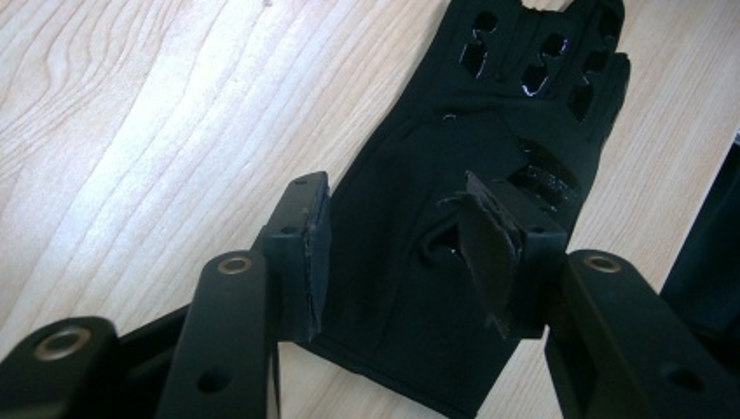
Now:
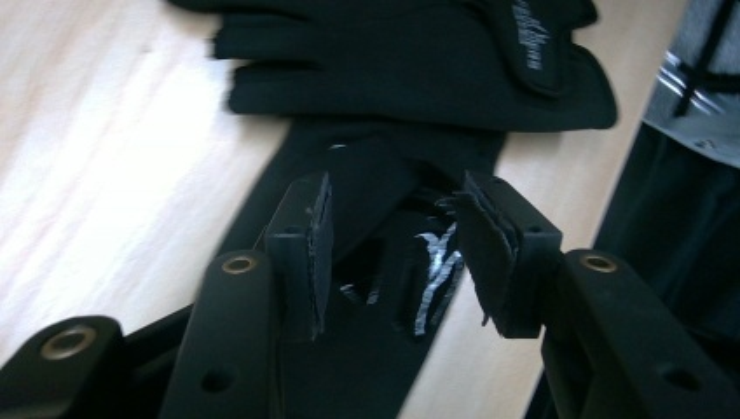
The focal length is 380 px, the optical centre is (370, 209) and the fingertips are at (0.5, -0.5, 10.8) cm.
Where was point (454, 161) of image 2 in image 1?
[564, 144]
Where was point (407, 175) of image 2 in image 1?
[515, 153]
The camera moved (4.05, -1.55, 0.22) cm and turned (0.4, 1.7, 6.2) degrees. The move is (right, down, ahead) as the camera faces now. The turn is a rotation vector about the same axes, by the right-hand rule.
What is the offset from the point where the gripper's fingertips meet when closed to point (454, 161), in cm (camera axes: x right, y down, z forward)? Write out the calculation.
Match in image 1: (564, 144)
Lens distortion: small
Without the rotation = (564, 144) rotated by (-0.4, -1.7, -6.2) degrees = (542, 128)
Disparity in x = 542 - 454 = 88 px
Pixels from centre = 542 - 370 = 172 px
Depth = (focal length × move right - pixels from centre × move ahead) / disparity = (380 × 4.05 - 172 × 0.22) / 88 = (1539 - 37.84) / 88 = 1501.16 / 88 = 17.1 cm
Right of the camera = (x - centre x) × depth / focal length = (454 - 370) × 17.1 / 380 = 3.8 cm
Down from the camera = (y - centre y) × depth / focal length = (161 - 209) × 17.1 / 380 = -2.2 cm
From the fingertips = (right, down, depth) - fingertips = (3.8, -2.2, 17.1) - (0.5, -0.5, 10.8) = (3.3, -1.7, 6.3) cm
Would closing now pinch that exact spot? no
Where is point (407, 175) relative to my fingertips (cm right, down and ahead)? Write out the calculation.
Match in image 1: (515, 153)
Lens distortion: small
Without the rotation = (515, 153) rotated by (-0.4, -1.7, -6.2) degrees = (495, 142)
Disparity in x = 495 - 407 = 88 px
Pixels from centre = 495 - 370 = 125 px
Depth = (focal length × move right - pixels from centre × move ahead) / disparity = (380 × 4.05 - 125 × 0.22) / 88 = (1539 - 27.5) / 88 = 1511.5 / 88 = 17.2 cm
Right of the camera = (x - centre x) × depth / focal length = (407 - 370) × 17.2 / 380 = 1.7 cm
Down from the camera = (y - centre y) × depth / focal length = (175 - 209) × 17.2 / 380 = -1.5 cm
From the fingertips = (right, down, depth) - fingertips = (1.7, -1.5, 17.2) - (0.5, -0.5, 10.8) = (1.2, -1.0, 6.4) cm
Would closing now pinch that exact spot? no
